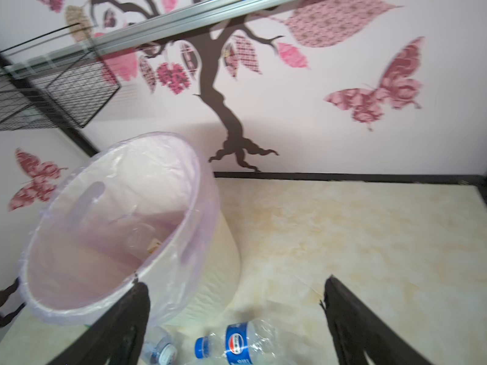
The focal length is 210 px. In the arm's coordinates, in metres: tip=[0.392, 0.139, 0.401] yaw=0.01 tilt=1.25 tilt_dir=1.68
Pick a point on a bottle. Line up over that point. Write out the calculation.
Bottle: at (247, 344)
Spot straight below the gripper: (293, 358)
Gap right in the image ≈ -0.070 m
Gap up in the image ≈ 0.016 m
Image right, in the arm's axes = (cos(yaw), sin(yaw)) = (cos(0.01), sin(0.01)) = (1.000, 0.010)
Image up, in the arm's axes = (-sin(yaw), cos(yaw)) = (-0.010, 1.000)
Move = gap right × image right + gap up × image up = -0.070 × (1.000, 0.010) + 0.016 × (-0.010, 1.000) = (-0.070, 0.015) m
Goal = tip + move = (0.392, 0.139) + (-0.070, 0.015) = (0.322, 0.154) m
Length of the move = √((-0.070)² + 0.015²) = 0.072 m
Lined up already (within 0.02 m)? 0.072 ≥ 0.02, so no
